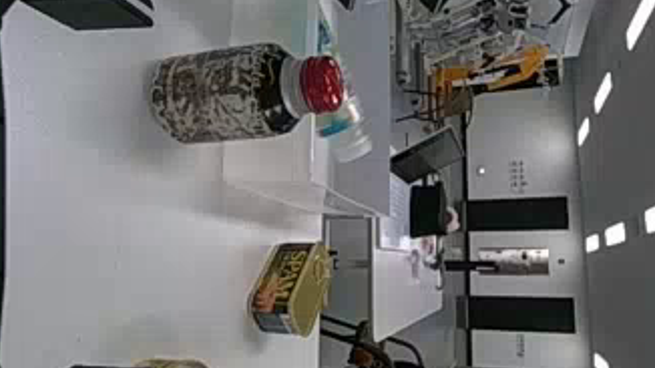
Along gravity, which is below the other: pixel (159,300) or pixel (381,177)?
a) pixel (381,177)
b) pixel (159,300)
b)
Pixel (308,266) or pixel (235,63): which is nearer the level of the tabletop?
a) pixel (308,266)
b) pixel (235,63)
a)
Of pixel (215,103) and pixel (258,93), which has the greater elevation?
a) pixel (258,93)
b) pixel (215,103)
a)
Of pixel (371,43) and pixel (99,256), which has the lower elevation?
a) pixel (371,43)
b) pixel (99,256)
b)
